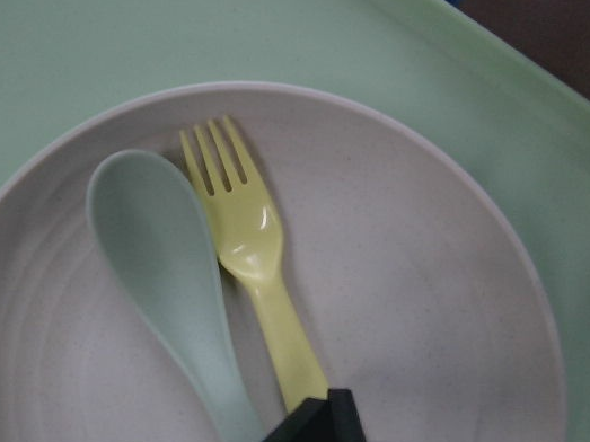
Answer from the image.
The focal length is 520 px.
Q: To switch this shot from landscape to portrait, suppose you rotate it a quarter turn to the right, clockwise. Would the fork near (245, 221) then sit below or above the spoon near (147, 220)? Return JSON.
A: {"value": "below"}
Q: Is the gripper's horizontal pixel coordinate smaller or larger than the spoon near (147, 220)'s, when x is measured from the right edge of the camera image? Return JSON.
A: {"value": "smaller"}
